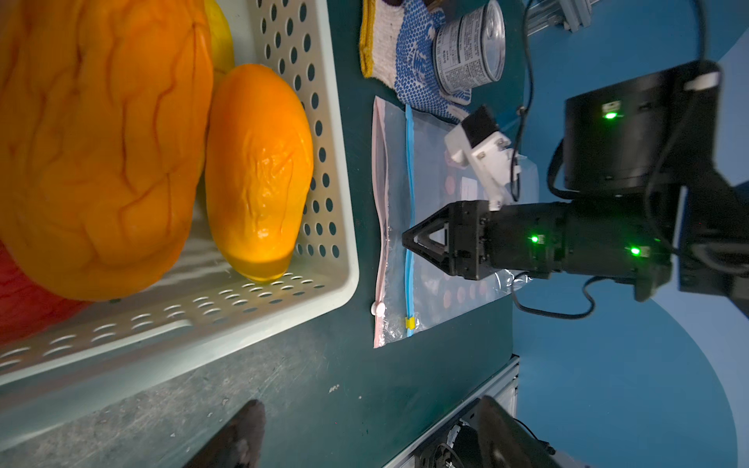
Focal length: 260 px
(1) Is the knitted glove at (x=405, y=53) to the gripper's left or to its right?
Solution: Right.
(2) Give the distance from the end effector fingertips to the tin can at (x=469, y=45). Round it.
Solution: About 34 cm.
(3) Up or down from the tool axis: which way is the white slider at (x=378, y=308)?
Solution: Down.
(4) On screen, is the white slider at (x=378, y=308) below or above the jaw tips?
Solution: Above.
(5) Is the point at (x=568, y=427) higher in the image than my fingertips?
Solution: No.
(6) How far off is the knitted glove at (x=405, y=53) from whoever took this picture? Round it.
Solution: About 29 cm.
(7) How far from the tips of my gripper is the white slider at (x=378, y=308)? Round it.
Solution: About 20 cm.
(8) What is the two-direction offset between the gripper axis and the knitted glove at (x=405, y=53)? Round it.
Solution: Right: 4 cm and up: 14 cm.
